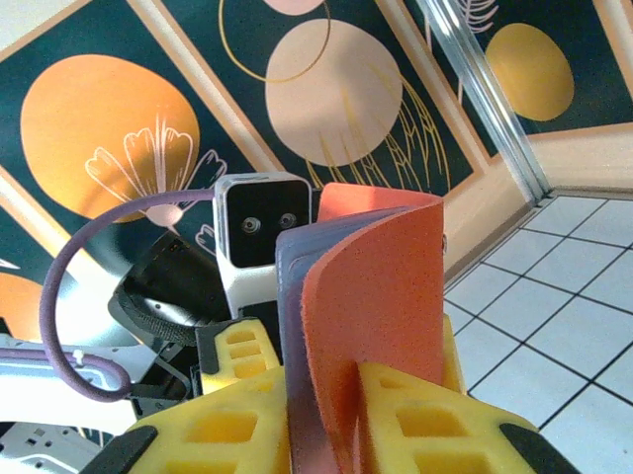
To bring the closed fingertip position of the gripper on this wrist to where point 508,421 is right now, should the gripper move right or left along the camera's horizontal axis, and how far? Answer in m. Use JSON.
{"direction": "right", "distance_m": 0.029}

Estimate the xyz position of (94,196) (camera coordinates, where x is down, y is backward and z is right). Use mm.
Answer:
(-73, -627, -358)

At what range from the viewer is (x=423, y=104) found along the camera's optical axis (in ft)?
2.421

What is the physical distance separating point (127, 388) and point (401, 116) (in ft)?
2.100

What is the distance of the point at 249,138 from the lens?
672 millimetres

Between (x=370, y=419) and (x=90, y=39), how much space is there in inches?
28.21

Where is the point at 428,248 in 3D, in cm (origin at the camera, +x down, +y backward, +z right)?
(0.2, -10.9, 3.2)

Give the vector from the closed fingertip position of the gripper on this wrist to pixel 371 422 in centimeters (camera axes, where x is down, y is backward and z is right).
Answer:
(-0.4, 2.8, 0.7)

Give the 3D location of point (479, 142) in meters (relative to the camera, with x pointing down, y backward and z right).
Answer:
(-0.197, -0.778, 0.326)

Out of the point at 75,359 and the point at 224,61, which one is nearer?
the point at 75,359

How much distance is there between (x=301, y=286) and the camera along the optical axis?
78mm

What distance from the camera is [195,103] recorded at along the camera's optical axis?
0.641m

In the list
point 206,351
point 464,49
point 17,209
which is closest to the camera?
point 206,351

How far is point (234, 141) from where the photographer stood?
2.188 feet

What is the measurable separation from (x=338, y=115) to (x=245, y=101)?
6.54 inches

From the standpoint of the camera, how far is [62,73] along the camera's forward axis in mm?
588

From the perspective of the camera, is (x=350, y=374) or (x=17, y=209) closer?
(x=350, y=374)

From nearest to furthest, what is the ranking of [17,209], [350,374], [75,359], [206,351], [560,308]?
[350,374], [206,351], [75,359], [560,308], [17,209]

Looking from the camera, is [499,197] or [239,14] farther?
[499,197]

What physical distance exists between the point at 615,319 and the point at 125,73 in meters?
0.761

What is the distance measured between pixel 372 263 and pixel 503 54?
29.46 inches

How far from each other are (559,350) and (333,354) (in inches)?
19.94

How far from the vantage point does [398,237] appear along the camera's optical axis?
9.5 centimetres

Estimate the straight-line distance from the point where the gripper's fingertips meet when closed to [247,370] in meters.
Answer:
0.049

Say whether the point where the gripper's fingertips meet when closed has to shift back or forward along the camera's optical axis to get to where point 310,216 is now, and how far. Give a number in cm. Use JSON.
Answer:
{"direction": "forward", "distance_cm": 10.2}

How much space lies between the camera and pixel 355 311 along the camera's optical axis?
82 mm

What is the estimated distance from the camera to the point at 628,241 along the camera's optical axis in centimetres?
54.0
